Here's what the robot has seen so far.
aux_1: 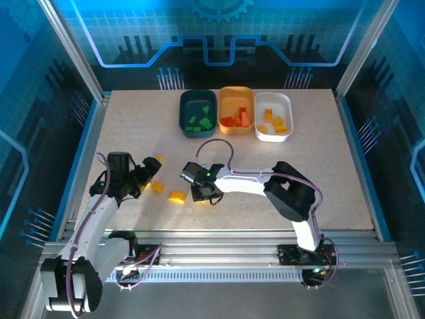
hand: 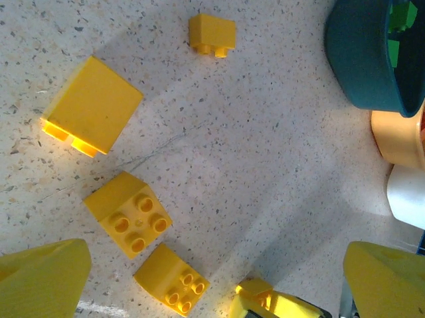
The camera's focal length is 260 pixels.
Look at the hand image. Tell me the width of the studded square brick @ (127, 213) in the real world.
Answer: 3.1 cm
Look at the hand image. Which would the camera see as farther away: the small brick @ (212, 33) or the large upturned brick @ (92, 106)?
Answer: The small brick
